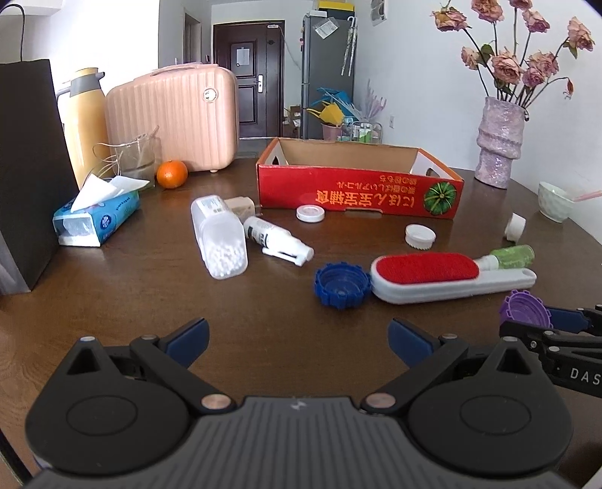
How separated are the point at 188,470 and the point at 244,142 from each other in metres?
4.767

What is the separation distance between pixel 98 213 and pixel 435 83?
1.559 meters

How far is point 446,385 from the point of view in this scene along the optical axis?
0.061 m

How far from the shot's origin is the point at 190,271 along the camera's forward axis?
0.973 ft

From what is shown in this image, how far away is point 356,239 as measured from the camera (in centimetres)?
36.0

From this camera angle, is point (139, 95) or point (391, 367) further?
point (139, 95)

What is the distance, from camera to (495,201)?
20.56 inches

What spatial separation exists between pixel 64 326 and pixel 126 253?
0.452 ft

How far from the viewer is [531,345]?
14.0 centimetres

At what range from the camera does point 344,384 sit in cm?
18.9

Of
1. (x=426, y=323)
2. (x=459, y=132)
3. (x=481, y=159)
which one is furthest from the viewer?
(x=459, y=132)

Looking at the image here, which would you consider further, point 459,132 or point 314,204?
point 459,132

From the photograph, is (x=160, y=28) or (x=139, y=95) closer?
(x=139, y=95)

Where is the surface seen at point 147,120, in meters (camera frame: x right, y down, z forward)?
(-0.320, -0.275, 0.484)

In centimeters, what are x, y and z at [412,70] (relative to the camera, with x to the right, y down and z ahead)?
(70.4, -112.4, 139.1)

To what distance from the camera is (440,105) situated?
1175 mm

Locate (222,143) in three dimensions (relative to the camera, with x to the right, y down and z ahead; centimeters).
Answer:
(-16.1, -22.5, 54.6)

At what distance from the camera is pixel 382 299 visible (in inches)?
10.09

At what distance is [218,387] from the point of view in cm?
18.3

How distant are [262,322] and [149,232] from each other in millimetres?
242

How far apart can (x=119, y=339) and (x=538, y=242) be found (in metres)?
0.625

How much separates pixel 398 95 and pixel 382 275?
1.877m

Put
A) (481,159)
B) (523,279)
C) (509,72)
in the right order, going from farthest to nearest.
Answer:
(481,159), (509,72), (523,279)
